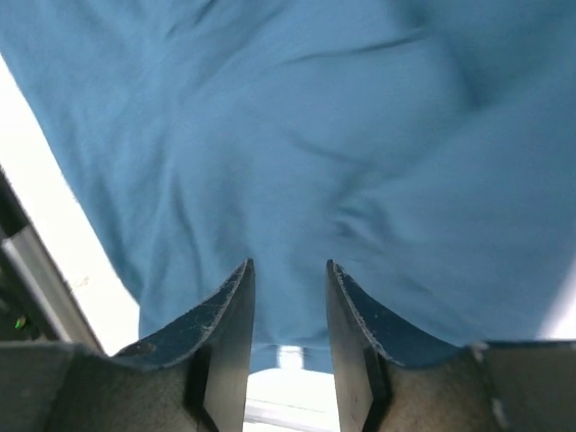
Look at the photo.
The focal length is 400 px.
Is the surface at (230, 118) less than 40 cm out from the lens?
yes
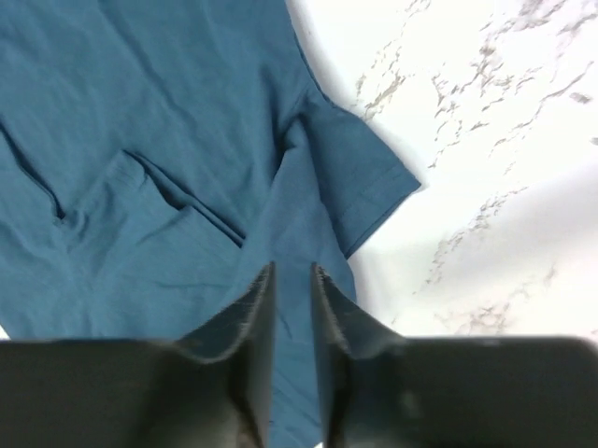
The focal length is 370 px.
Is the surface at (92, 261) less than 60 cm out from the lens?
yes
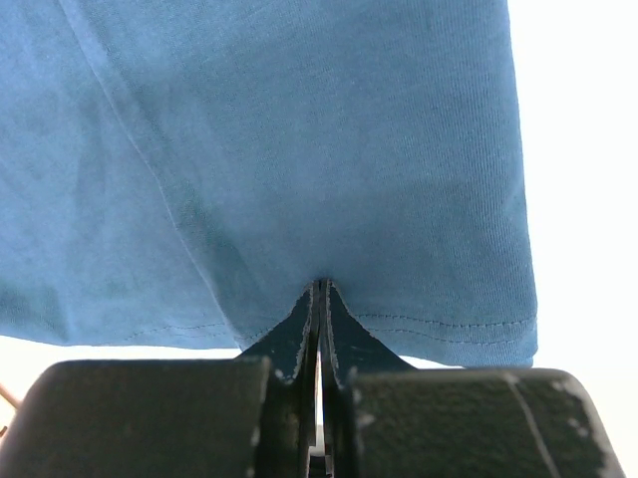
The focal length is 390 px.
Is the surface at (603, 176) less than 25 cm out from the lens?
yes
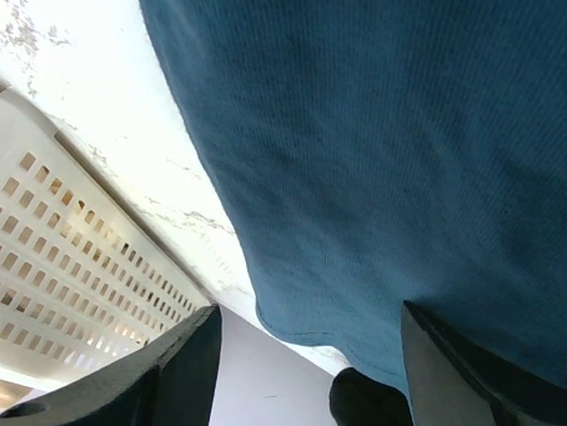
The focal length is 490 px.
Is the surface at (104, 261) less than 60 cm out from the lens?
yes
